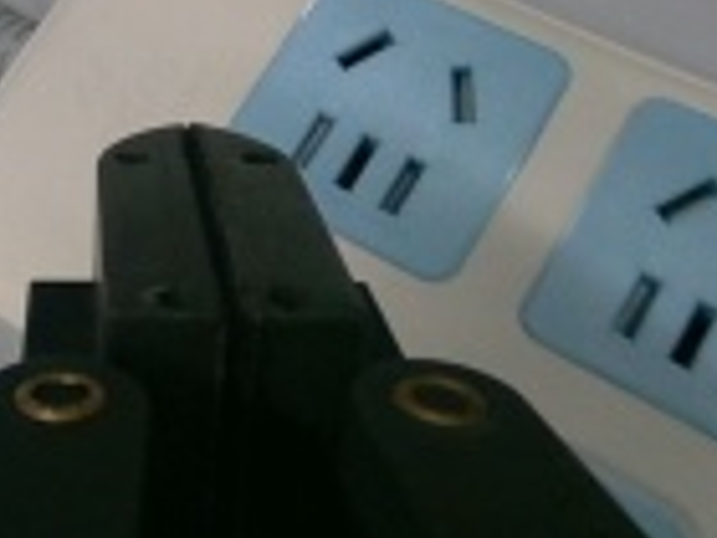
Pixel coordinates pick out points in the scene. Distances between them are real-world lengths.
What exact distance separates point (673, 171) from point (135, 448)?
0.092 metres

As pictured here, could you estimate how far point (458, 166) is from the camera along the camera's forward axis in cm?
14.2

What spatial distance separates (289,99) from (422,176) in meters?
0.019

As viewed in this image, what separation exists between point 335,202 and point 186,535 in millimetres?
67

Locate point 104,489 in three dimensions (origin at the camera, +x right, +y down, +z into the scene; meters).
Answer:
(-0.014, 0.012, 0.063)

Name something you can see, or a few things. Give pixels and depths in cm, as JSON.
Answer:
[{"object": "power strip", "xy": [622, 263], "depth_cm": 13.9}]

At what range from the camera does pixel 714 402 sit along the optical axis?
0.135 m

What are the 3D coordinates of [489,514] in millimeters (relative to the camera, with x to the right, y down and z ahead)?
(7, 13, 67)

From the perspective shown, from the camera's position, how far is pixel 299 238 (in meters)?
0.086

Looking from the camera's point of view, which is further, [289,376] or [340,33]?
[340,33]

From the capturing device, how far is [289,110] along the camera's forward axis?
145 millimetres

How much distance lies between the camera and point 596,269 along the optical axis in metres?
0.139

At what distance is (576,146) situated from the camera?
0.469 feet

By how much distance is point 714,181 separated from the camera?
0.464 ft

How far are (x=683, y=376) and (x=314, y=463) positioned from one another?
6.7 centimetres

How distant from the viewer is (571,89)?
0.145 metres

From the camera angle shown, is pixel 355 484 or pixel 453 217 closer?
pixel 355 484
